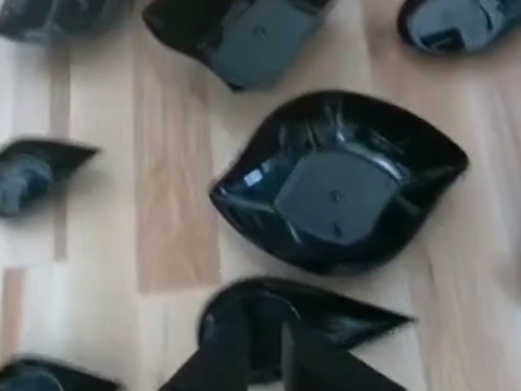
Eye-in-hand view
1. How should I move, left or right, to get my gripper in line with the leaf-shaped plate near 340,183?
right
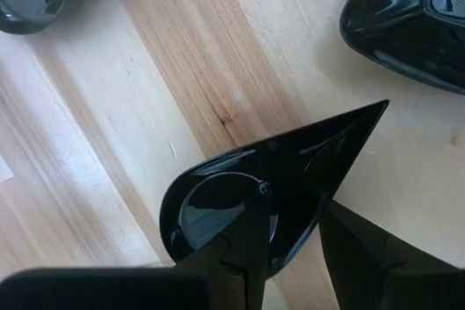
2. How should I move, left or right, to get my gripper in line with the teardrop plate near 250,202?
left
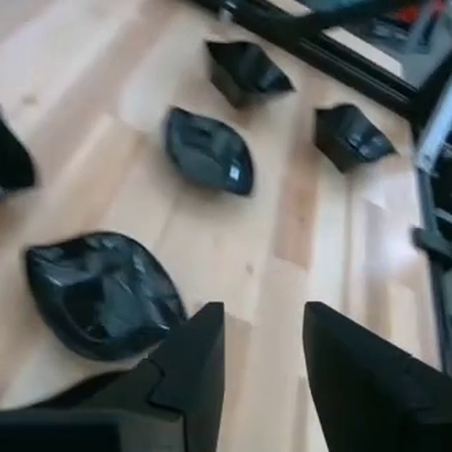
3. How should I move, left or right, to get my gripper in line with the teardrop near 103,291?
left
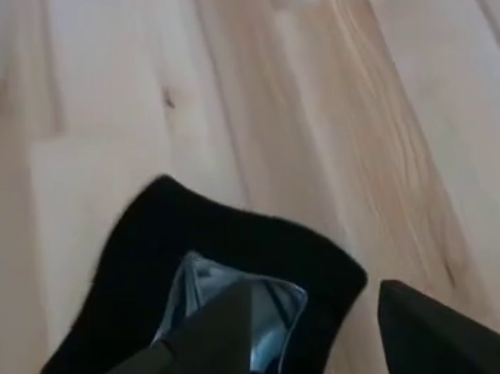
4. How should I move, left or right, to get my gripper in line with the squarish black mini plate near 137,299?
left
